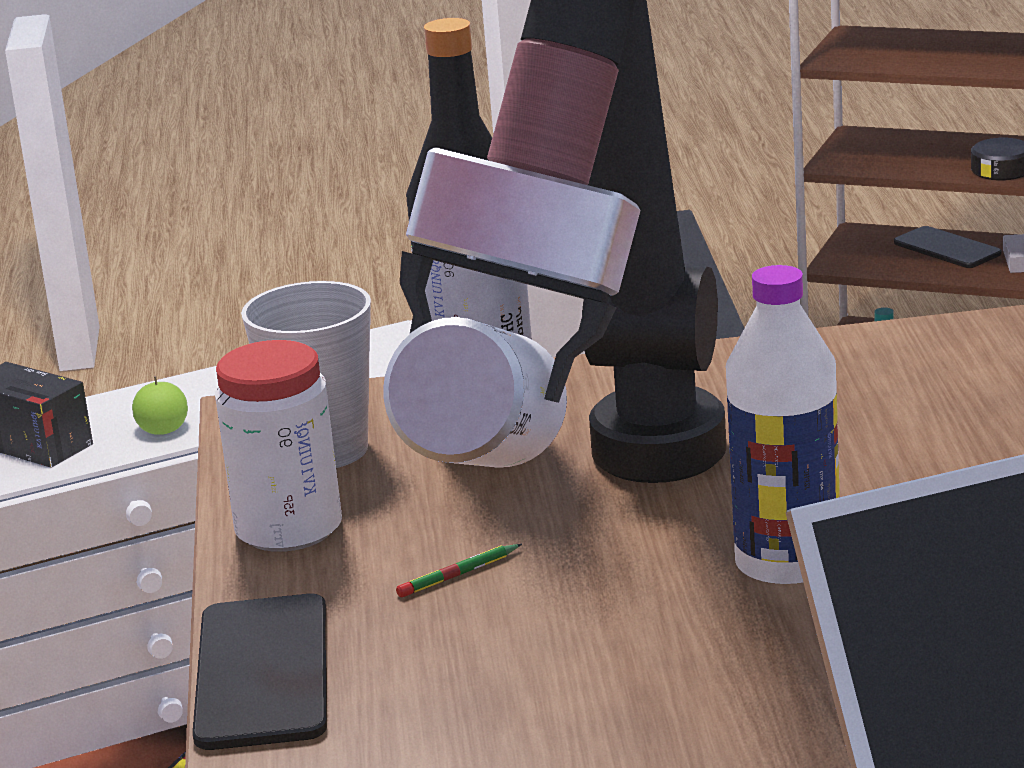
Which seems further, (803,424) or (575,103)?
(803,424)

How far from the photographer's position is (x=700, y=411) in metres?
1.719

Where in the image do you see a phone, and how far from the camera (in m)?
(261, 672), 1.507 m

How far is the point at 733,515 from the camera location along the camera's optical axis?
158.2cm

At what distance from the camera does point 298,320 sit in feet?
5.867

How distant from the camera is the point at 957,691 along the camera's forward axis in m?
1.263

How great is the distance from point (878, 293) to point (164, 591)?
1.605 m

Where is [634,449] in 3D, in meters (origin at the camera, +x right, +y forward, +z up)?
(0.081, 1.694, -0.044)

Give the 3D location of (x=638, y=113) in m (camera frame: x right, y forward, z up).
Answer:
(0.078, 1.565, 0.166)

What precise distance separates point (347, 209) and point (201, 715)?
3.117m

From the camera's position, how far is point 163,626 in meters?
2.796

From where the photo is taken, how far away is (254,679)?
59.07 inches

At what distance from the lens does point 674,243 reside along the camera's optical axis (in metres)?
1.644

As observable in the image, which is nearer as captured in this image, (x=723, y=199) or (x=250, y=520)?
(x=250, y=520)

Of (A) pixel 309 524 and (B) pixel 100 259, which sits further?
(B) pixel 100 259

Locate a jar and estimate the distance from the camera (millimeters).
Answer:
[277, 445], 1621 millimeters

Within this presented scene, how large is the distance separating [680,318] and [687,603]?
204 millimetres

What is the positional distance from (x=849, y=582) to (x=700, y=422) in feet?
1.481

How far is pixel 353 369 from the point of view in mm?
1736
